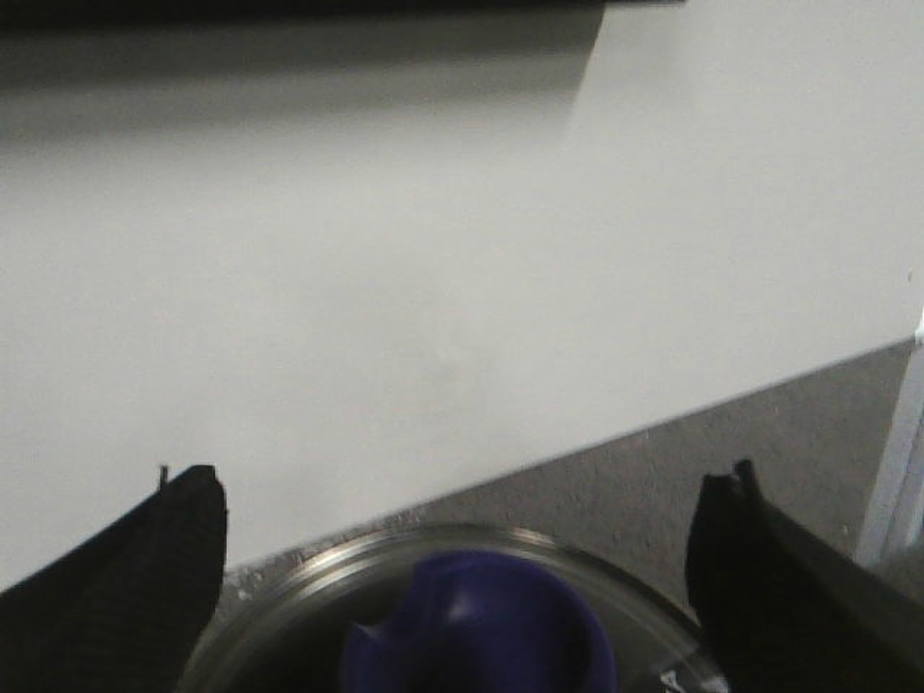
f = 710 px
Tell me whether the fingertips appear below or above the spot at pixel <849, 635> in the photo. Above.
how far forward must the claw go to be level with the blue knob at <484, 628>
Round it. 4 cm.
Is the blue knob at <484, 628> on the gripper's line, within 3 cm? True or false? False.
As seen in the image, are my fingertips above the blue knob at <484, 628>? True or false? True.
